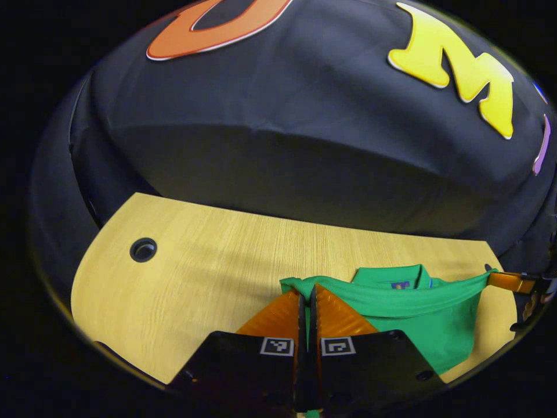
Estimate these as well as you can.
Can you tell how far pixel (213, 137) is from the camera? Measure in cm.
Roughly 22.1 centimetres from the viewpoint.
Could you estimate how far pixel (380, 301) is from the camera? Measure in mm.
The camera is 192 millimetres from pixel (380, 301).
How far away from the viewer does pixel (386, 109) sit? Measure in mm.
Its depth is about 167 millimetres.
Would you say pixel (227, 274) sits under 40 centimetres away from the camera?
yes
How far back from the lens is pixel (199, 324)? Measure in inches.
It's 7.8 inches away.
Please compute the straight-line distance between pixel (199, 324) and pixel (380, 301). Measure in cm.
The distance is about 25.6 centimetres.
